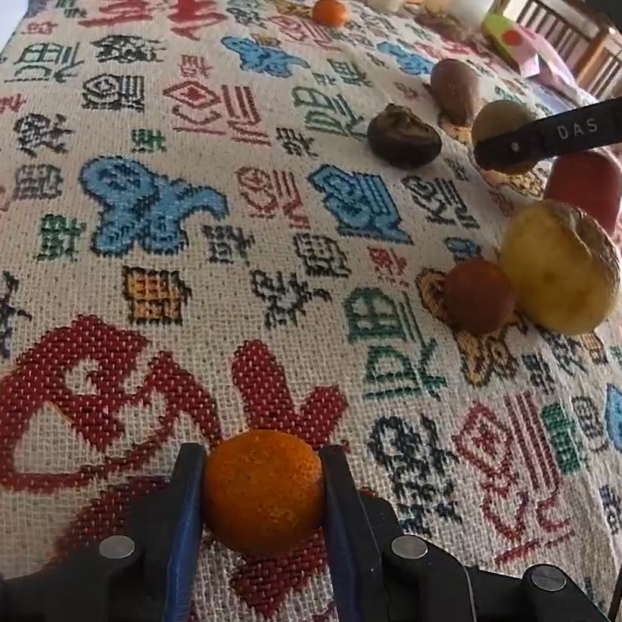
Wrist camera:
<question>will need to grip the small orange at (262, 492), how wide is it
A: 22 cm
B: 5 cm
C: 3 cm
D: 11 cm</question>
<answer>C: 3 cm</answer>
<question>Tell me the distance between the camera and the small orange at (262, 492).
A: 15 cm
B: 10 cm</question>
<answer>B: 10 cm</answer>
